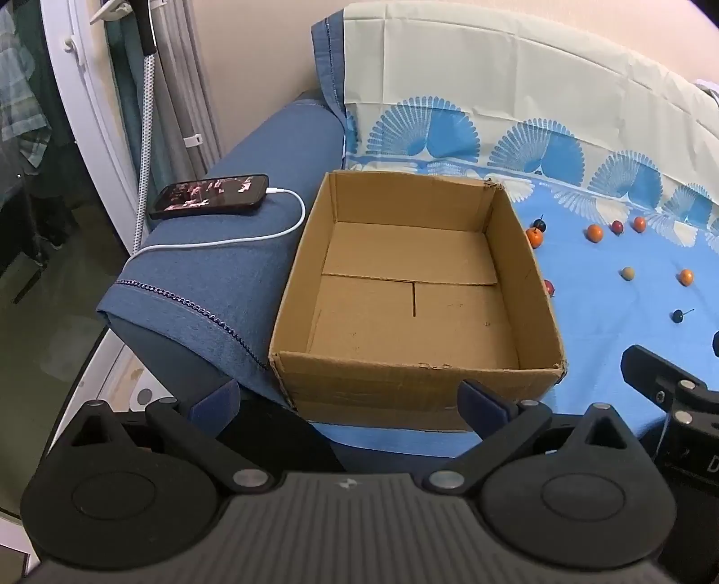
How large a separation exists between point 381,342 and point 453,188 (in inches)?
10.93

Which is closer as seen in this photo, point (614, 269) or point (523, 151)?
point (614, 269)

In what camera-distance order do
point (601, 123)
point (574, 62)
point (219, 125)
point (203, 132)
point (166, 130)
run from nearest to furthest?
point (574, 62)
point (601, 123)
point (166, 130)
point (203, 132)
point (219, 125)

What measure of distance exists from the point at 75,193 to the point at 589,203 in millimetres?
1647

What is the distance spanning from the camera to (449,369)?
260 mm

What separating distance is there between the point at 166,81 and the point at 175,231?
0.563 m

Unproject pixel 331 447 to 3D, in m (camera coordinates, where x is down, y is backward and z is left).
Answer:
(0.175, -0.371, 0.023)

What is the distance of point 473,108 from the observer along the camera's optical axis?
646 millimetres

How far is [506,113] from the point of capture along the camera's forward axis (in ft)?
2.081

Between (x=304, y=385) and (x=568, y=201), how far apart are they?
2.437ft

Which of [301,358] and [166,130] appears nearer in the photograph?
[301,358]

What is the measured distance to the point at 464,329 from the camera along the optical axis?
16.60 inches

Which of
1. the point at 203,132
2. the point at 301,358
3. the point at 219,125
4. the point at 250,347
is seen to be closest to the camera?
the point at 301,358

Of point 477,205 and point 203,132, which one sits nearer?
point 477,205

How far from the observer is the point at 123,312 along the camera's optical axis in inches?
11.12

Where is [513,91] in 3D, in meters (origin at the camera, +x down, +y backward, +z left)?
(-0.483, -0.598, -0.378)

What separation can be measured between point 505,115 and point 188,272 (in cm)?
74.0

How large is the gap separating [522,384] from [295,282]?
0.253m

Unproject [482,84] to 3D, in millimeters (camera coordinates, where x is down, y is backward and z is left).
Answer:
(-493, -606, -301)

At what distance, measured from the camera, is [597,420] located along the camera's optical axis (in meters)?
0.074

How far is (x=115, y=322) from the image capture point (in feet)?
0.961

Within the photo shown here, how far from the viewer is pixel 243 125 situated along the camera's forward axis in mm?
975

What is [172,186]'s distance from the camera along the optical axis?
418 millimetres
